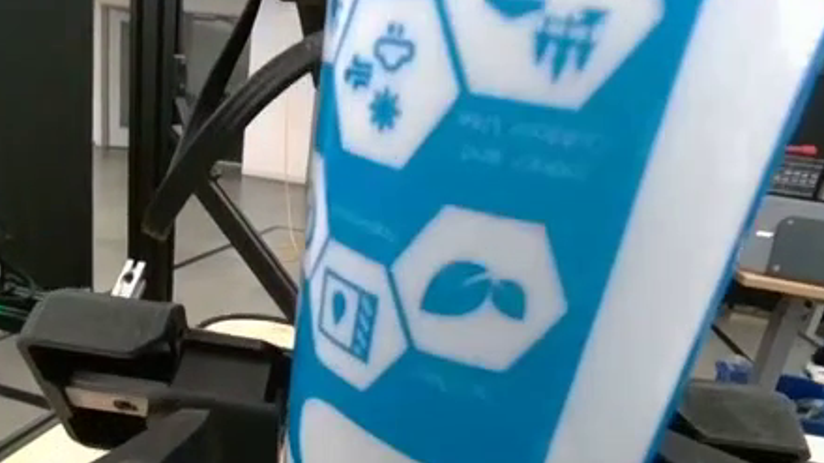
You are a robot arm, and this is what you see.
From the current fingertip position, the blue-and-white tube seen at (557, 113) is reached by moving 0.8 cm right, 5.4 cm up and 4.3 cm back.
